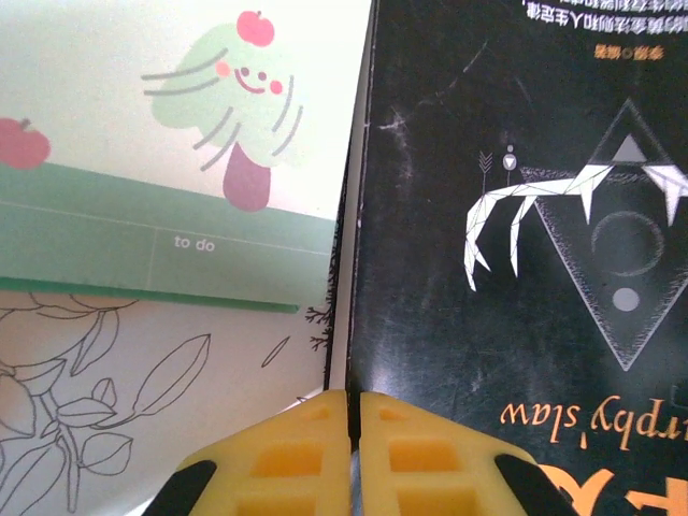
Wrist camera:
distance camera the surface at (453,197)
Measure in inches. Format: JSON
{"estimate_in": 4.0}
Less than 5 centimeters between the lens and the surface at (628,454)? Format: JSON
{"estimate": false}
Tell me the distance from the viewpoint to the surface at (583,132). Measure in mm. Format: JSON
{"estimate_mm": 108}
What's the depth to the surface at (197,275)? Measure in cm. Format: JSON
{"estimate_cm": 7.3}
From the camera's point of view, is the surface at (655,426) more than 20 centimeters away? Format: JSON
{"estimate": false}
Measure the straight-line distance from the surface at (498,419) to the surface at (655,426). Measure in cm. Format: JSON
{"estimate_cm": 4.7}
